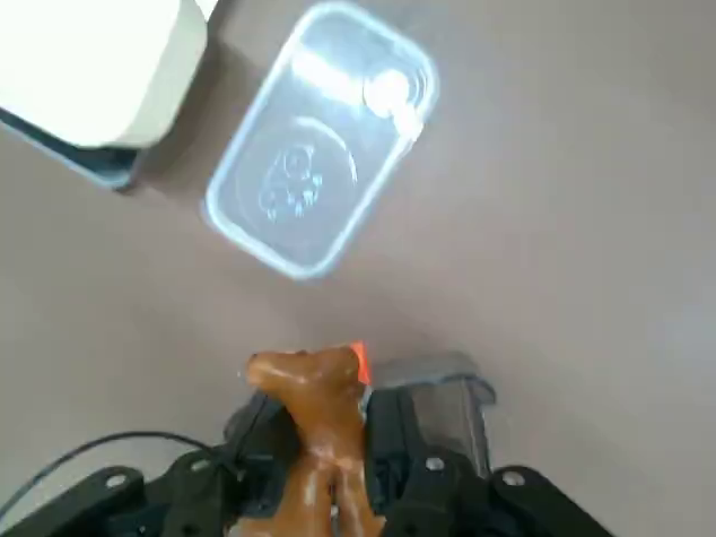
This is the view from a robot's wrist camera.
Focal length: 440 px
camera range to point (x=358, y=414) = 128 millimetres.
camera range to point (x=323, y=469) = 123 millimetres.
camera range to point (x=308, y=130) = 326 millimetres.
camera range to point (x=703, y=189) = 308 millimetres.
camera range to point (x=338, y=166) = 328 millimetres.
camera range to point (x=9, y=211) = 357 millimetres.
